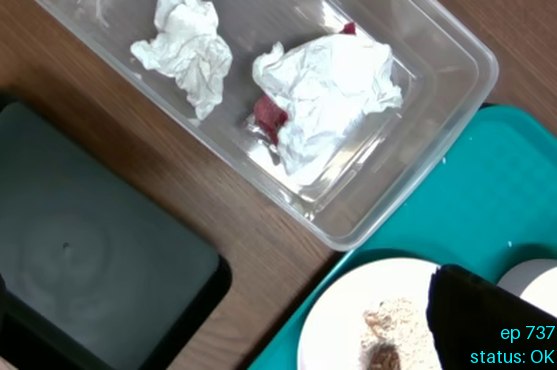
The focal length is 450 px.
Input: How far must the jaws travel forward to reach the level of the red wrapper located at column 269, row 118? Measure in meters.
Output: 0.274
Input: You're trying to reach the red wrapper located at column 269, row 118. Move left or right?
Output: right
